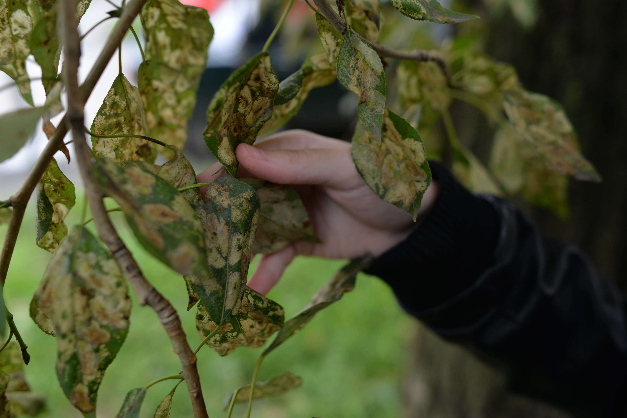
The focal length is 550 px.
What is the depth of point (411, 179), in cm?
37.4
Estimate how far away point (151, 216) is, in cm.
27.4
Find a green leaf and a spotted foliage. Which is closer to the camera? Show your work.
Green leaf: pixel (84, 314), depth ≈ 28.3 cm
Spotted foliage: pixel (241, 109), depth ≈ 35.8 cm
Compare the depths: 28.3 < 35.8
Answer: green leaf
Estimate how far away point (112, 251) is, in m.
0.28
